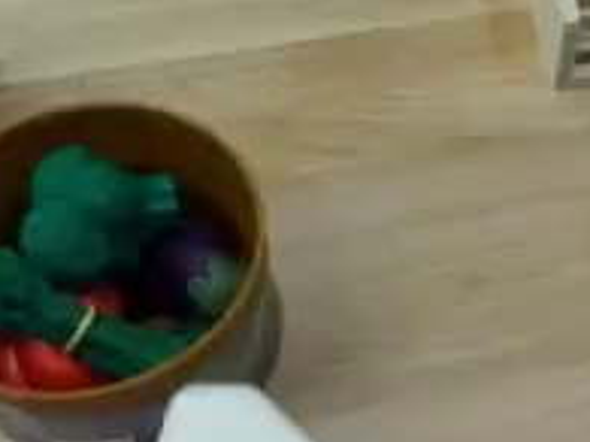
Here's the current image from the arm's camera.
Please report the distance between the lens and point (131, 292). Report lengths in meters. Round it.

It's about 0.49 m away.

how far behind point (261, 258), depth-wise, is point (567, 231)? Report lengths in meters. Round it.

0.11 m.

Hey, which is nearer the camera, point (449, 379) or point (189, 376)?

Point (189, 376) is in front.

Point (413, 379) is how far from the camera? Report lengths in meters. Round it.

0.51 m from the camera.

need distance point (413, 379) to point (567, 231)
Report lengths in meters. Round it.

My estimate is 0.12 m.

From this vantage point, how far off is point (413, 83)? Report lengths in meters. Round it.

0.61 m from the camera.

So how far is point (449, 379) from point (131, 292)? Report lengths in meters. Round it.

About 0.15 m apart.

